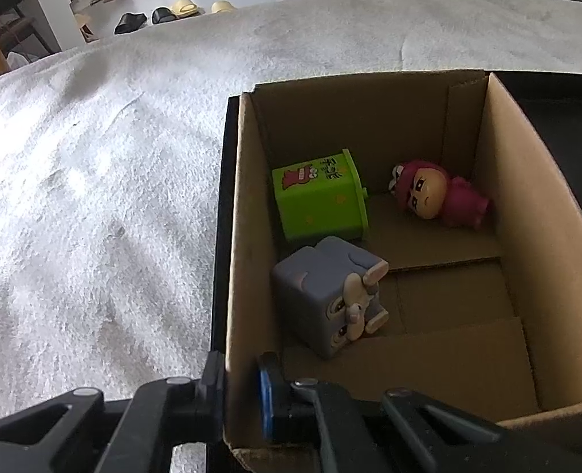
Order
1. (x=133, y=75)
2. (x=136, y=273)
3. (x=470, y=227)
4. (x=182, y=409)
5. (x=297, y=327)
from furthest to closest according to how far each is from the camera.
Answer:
1. (x=133, y=75)
2. (x=136, y=273)
3. (x=470, y=227)
4. (x=297, y=327)
5. (x=182, y=409)

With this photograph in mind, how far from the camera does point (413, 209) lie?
25.2cm

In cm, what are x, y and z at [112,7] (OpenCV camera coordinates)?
(-105.5, -144.4, 220.3)

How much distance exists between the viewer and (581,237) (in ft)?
0.472

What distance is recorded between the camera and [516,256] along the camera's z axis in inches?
8.06

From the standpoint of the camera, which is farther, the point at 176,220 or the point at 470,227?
the point at 176,220

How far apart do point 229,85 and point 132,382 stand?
0.332m

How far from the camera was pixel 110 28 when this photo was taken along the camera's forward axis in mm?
1874

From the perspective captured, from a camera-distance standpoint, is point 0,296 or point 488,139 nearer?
point 488,139

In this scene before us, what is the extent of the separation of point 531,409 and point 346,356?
0.099 meters

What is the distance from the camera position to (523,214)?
19.5 cm

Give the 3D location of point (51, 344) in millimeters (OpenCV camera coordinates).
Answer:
(-162, 73, 251)

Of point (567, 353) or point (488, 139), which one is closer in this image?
point (567, 353)

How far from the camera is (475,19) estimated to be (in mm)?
494

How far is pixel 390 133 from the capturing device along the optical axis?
241mm

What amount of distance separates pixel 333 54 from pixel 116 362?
1.302 ft

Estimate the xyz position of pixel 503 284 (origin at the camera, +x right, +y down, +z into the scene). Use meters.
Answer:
(0.122, 0.026, 0.222)

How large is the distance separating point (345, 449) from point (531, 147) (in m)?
0.172

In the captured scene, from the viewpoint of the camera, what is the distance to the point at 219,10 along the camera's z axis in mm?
1650

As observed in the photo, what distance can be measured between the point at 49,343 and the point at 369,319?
21.0cm

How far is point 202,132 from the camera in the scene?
384 millimetres

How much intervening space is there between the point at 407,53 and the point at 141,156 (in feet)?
1.037

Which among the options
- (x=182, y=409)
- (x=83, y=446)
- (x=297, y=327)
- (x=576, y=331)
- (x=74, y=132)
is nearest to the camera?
(x=83, y=446)
